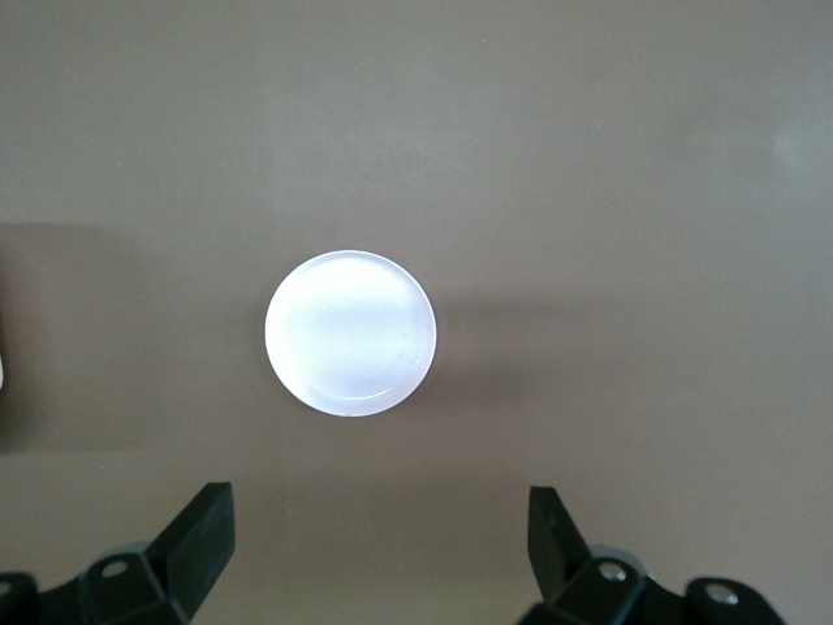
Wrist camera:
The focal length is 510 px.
how far ahead of the gripper tips is the spot at (353, 332) along its axis
Give it in inches. Round it. Leave out the unit.
=> 16
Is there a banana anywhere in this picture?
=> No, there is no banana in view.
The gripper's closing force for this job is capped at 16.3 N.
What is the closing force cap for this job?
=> 16.3 N
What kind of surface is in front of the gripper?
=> A plain, smooth greyish-beige surface
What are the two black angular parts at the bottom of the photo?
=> The gripper's fingers
